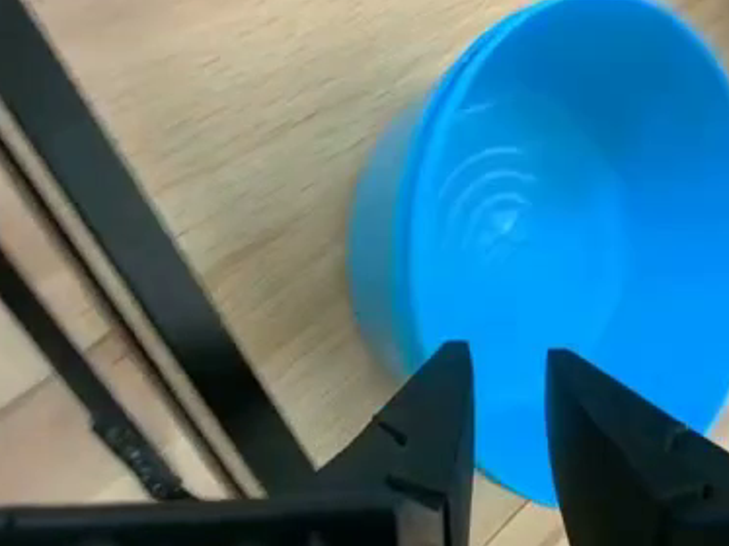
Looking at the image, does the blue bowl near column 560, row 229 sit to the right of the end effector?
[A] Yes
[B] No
A
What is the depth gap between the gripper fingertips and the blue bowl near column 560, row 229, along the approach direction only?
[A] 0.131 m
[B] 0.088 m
B
